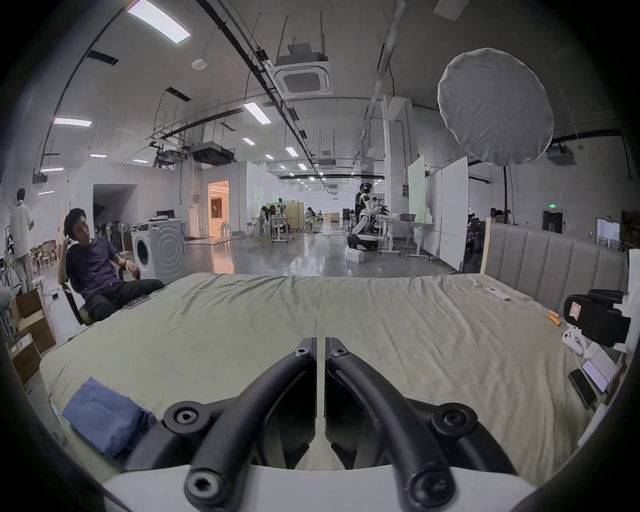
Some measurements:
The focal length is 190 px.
**Question:** How far from the camera would you say the point at 401,286 is in metres?
**Answer:** 0.890 m

**Question:** How far from the camera would you say the point at 194,143 is in metres?
**Answer:** 5.319 m

**Question:** How far from the camera would you say the point at 214,276 is in metres?
**Answer:** 1.031 m

**Question:** How far from the camera would you say the point at 199,156 is in metres?
**Answer:** 5.365 m

**Question:** How far from the camera would you say the point at 266,295 is in metres?
**Answer:** 0.800 m

**Question:** How far from the camera would you say the point at 284,389 is in metres?
**Answer:** 0.065 m

**Question:** Work out how far the point at 401,286 is from the point at 214,276. Answer in metres.
**Answer:** 1.060 m

